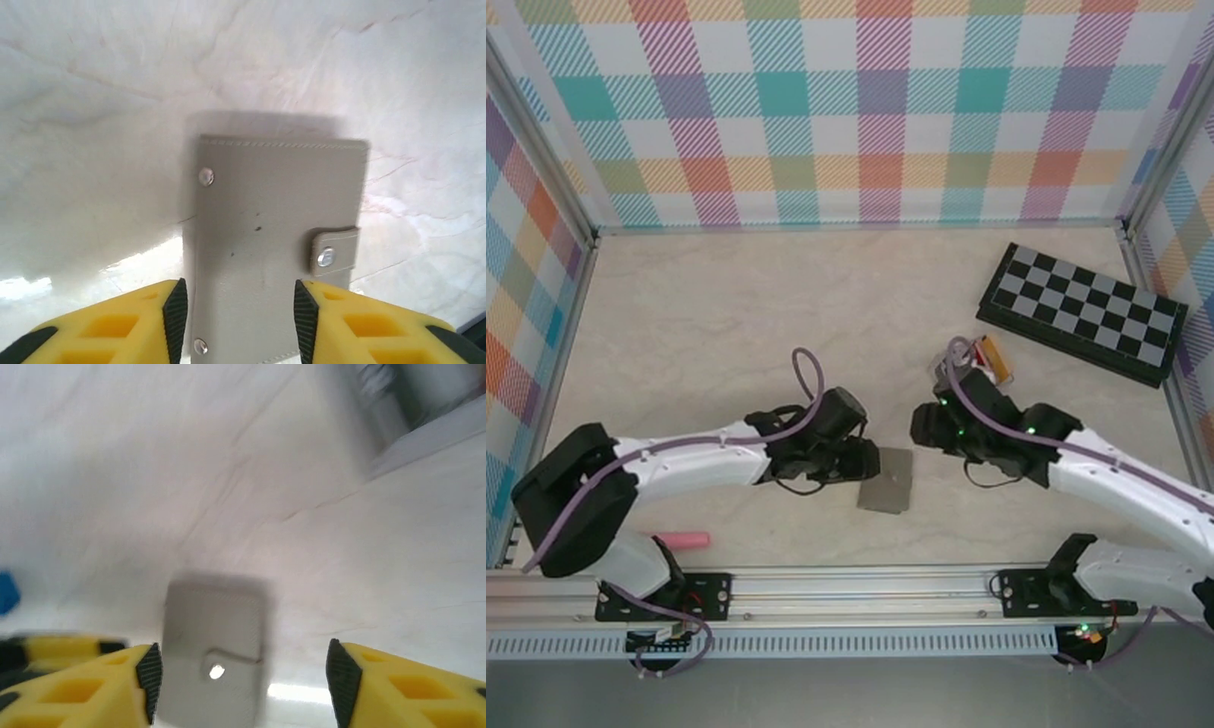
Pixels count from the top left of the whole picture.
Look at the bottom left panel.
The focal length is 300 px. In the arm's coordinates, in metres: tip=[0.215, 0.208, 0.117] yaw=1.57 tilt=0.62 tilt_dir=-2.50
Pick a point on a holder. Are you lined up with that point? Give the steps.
Holder: at (217, 637)
Spot straight below the gripper: (312, 601)
Error right in the image ≈ -0.069 m
Error up in the image ≈ -0.029 m
Image right, in the arm's axes = (cos(yaw), sin(yaw)) = (cos(1.57), sin(1.57)) = (0.001, 1.000)
Image up, in the arm's axes = (-sin(yaw), cos(yaw)) = (-1.000, 0.001)
Move = error right · image right + error up · image up = -0.069 · (0.001, 1.000) + (-0.029) · (-1.000, 0.001) = (0.029, -0.069) m
New position = tip + move = (0.215, 0.208) + (0.029, -0.069) = (0.244, 0.139) m
Distance to move = √(0.029² + (-0.069)²) = 0.075 m
Lined up (within 0.02 m)? 0.075 ≥ 0.02, so no
